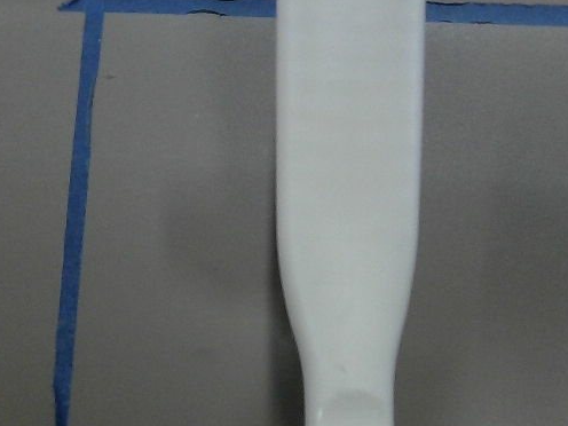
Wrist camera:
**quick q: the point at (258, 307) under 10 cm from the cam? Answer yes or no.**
no

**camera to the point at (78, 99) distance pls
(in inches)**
Maybe 11 in.

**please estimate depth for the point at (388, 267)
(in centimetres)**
Maybe 12 cm.

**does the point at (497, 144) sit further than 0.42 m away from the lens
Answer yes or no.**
no

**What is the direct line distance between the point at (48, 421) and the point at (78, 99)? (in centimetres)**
Roughly 17 cm in a straight line.

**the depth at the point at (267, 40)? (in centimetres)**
It's 27 cm away.

